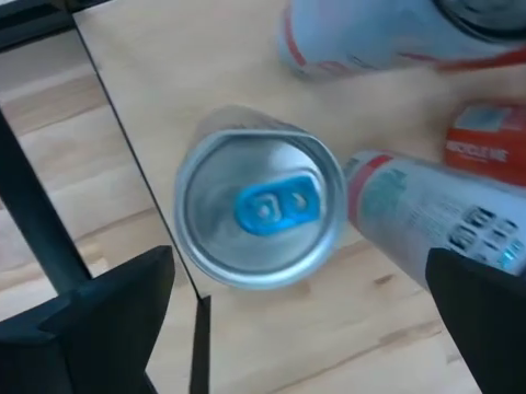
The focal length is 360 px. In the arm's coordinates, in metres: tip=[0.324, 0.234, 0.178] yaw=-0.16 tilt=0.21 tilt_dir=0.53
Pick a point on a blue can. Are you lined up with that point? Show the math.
Blue can: at (258, 208)
Going straight down, the gripper lands at: (302, 263)
Gap right in the picture: about -0.014 m
Gap up in the picture: about 0.019 m
Picture right, in the arm's axes = (cos(yaw), sin(yaw)) = (cos(-0.16), sin(-0.16)) = (0.987, -0.159)
Picture up, in the arm's axes = (-sin(yaw), cos(yaw)) = (0.159, 0.987)
Move = gap right * picture right + gap up * picture up = -0.014 * (0.987, -0.159) + 0.019 * (0.159, 0.987) = (-0.011, 0.021) m
Goal = tip + move = (0.324, 0.234) + (-0.011, 0.021) = (0.313, 0.255) m
Length of the move = sqrt((-0.011)^2 + 0.021^2) = 0.024 m
Lined up (within 0.02 m)? 0.024 >= 0.02, so no
